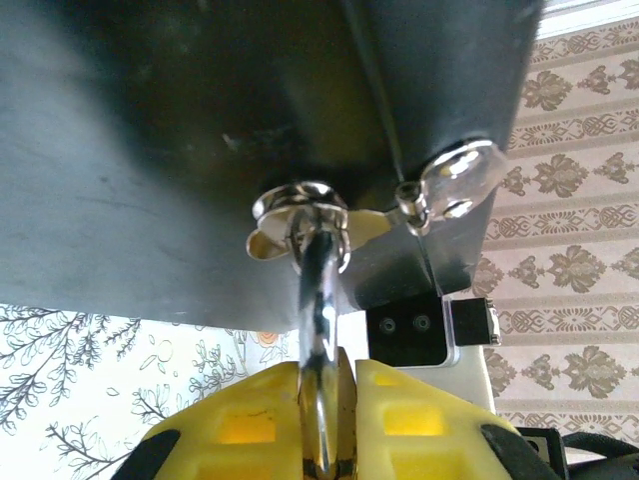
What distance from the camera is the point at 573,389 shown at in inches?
20.79

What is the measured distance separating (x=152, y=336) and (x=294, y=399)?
0.326 ft

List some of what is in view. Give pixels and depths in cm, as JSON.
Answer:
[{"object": "round silvery clasp", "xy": [301, 200], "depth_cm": 6.4}, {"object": "padlock", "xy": [318, 301], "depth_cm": 6.3}]

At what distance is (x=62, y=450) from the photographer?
11.2 cm

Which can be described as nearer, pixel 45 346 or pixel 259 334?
pixel 45 346

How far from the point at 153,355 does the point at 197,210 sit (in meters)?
0.104

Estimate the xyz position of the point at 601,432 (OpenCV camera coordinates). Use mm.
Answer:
(369, 254, 511)

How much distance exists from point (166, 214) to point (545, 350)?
60.9 centimetres

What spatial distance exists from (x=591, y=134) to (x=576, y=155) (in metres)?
0.038

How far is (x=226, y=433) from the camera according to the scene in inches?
2.84

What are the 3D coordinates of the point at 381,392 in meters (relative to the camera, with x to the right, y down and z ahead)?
(0.011, 0.029, 0.075)

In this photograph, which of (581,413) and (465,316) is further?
(581,413)

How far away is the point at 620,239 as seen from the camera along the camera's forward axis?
0.543 metres

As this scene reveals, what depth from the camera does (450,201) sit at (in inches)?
2.75

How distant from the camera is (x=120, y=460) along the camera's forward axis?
0.130 metres

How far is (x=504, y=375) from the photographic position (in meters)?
0.555

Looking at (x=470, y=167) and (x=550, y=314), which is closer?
(x=470, y=167)

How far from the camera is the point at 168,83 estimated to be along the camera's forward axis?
0.043m
